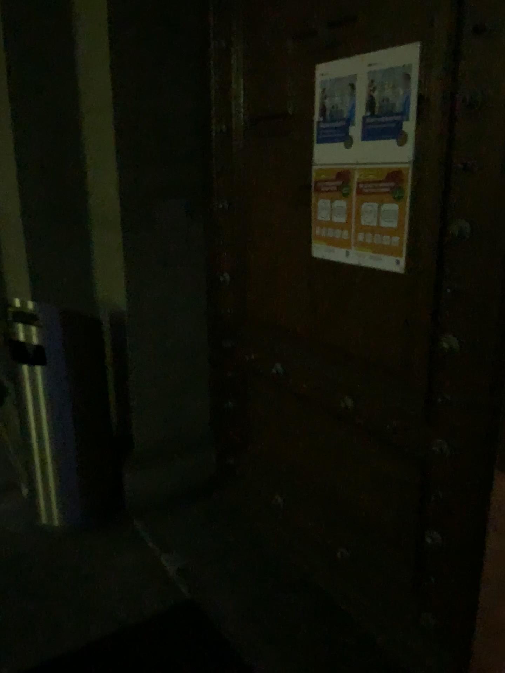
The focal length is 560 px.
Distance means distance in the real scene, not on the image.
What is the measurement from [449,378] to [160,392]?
144 cm

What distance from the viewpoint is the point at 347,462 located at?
77.8 inches

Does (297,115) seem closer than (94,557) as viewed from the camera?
Yes

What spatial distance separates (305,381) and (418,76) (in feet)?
3.59

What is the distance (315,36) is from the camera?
177 centimetres

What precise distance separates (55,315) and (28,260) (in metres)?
0.69

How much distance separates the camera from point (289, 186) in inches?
78.9

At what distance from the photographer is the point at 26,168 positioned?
2.63 meters

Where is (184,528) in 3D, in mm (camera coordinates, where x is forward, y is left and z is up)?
(2449, 292, -865)

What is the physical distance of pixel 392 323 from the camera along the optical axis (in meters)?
1.70

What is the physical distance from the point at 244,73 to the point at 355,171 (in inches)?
28.8

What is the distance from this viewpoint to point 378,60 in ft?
5.16

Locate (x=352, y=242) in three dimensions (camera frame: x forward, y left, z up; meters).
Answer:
(1.77, -0.32, 0.27)

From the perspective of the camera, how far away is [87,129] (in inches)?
97.2

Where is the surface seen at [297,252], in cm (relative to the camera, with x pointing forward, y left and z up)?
(203, -16, 28)

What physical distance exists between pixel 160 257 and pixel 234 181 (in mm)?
461

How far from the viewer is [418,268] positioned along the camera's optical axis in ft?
5.21

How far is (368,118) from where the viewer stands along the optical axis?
163 centimetres

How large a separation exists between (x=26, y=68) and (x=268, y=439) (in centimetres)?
194
